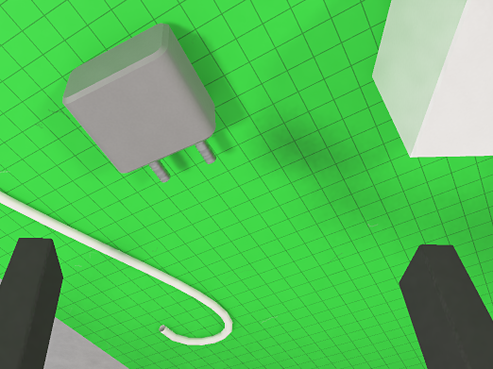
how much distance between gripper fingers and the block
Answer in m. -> 0.078
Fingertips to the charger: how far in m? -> 0.072
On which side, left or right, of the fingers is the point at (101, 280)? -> left
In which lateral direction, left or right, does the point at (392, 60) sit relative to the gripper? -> right
